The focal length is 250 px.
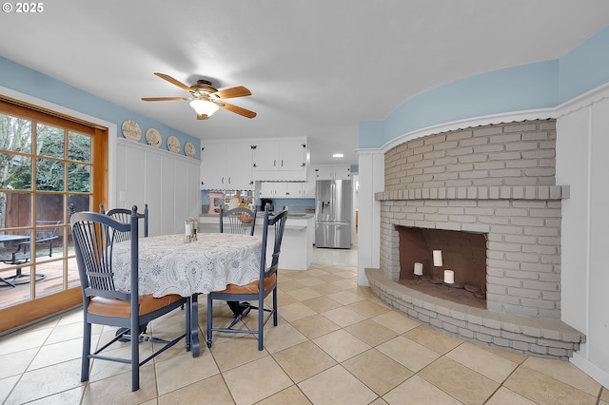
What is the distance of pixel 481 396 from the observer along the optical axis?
1489 mm

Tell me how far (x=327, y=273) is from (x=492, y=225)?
2.50 m

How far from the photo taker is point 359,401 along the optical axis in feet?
4.70

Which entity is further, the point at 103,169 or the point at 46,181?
the point at 103,169

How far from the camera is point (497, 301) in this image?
2.11m

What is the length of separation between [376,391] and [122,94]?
356 centimetres

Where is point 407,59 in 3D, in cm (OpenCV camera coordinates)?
(84, -117, 206)

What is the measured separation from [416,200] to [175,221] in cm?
356

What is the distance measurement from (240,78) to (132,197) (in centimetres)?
214

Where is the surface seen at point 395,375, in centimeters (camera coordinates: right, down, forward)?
(60, 114, 167)

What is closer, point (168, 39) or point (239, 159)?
point (168, 39)

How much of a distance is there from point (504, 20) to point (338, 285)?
308 cm

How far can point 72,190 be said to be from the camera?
272 centimetres

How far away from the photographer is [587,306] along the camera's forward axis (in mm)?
1729

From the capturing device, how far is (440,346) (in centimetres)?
202

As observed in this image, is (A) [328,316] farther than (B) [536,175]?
Yes

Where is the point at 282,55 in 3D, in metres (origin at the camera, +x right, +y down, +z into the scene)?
(-0.18, -1.17, 2.02)

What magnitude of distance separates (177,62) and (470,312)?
3.19 m

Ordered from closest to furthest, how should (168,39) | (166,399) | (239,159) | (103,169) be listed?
(166,399)
(168,39)
(103,169)
(239,159)

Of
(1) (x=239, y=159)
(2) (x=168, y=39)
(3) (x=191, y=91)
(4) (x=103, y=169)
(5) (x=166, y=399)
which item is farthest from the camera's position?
(1) (x=239, y=159)

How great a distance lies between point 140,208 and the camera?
11.2 ft

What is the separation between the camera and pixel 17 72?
2152 millimetres

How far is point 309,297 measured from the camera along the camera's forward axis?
304cm
